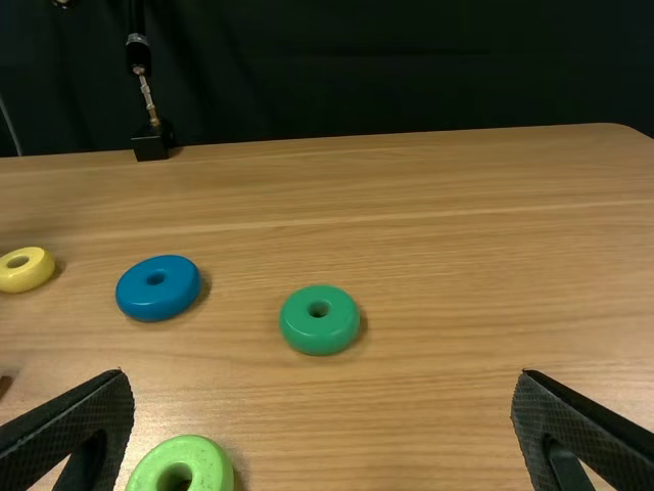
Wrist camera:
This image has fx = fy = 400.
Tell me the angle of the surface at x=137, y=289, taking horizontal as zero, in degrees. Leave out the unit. 1
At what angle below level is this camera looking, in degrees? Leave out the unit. 36
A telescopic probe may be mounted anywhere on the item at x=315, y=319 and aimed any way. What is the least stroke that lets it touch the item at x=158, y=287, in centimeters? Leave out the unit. 7.9
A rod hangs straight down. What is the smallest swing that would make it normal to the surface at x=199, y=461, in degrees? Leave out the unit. 1
